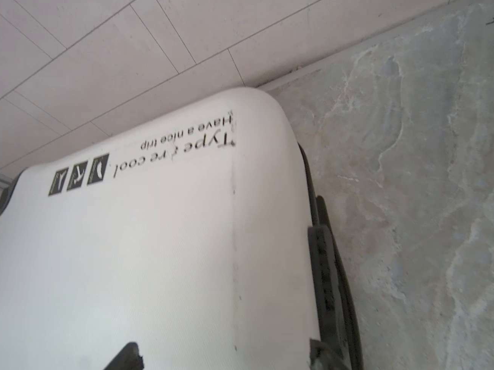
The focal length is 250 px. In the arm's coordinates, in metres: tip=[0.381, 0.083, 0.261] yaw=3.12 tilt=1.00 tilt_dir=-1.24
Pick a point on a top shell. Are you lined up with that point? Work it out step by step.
Top shell: pixel (125, 261)
Spot straight below the gripper: (317, 346)
Offset right in the picture: about -0.089 m
Offset up in the picture: about 0.054 m
Picture right, in the arm's axes = (cos(yaw), sin(yaw)) = (cos(3.12), sin(3.12)) = (-1.000, 0.022)
Picture up, in the arm's axes = (-sin(yaw), cos(yaw)) = (-0.022, -1.000)
Move = offset right * picture right + offset up * picture up = -0.089 * (-1.000, 0.022) + 0.054 * (-0.022, -1.000) = (0.088, -0.056) m
New position = tip + move = (0.381, 0.083) + (0.088, -0.056) = (0.469, 0.027) m
Distance to move = sqrt(0.088^2 + (-0.056)^2) = 0.104 m
Lined up (within 0.02 m)? 0.104 >= 0.02, so no
